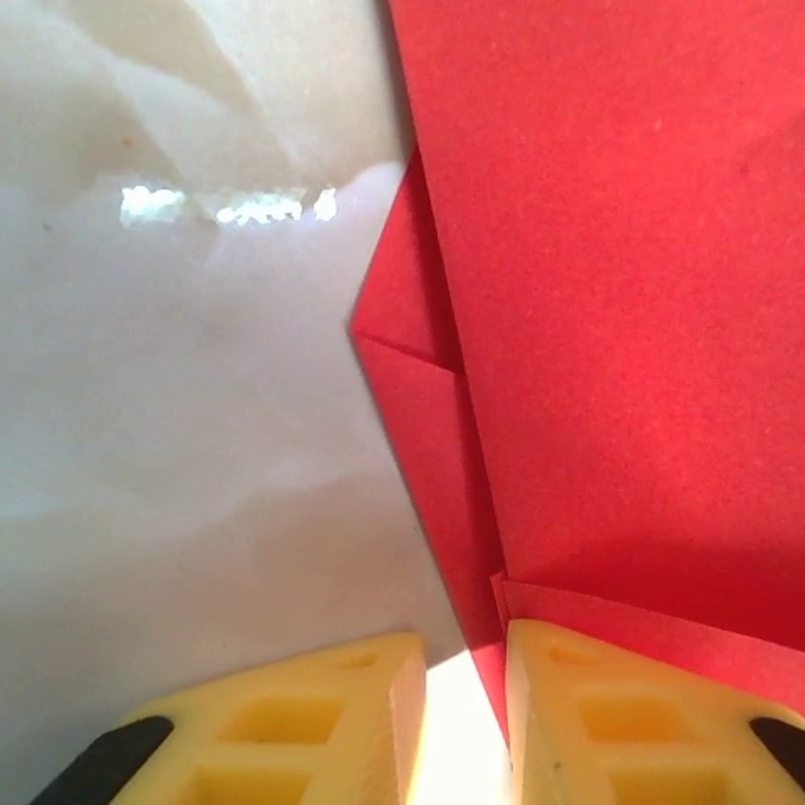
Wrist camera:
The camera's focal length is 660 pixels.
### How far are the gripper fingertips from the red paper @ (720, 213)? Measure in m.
0.066

